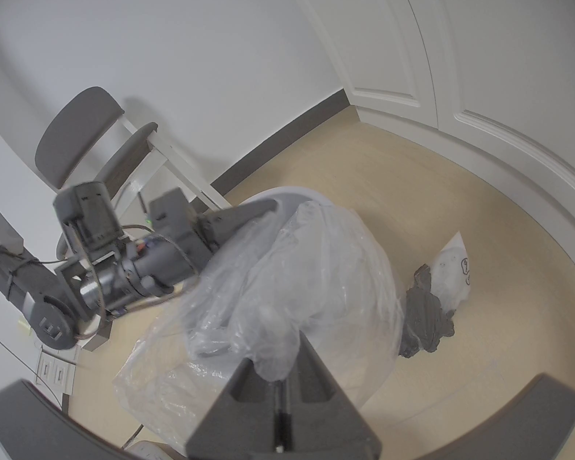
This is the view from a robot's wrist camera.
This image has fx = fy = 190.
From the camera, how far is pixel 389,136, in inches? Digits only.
21.6

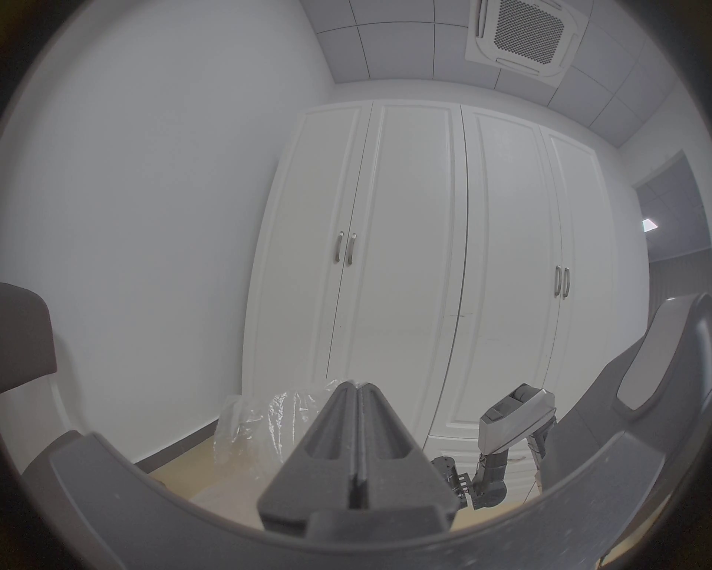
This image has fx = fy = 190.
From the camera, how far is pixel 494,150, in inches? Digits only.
21.3

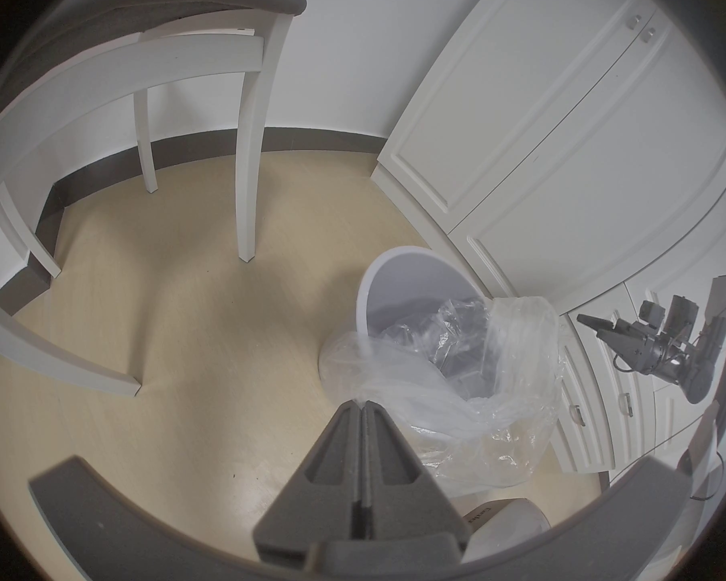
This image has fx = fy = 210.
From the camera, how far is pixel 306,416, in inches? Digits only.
12.5

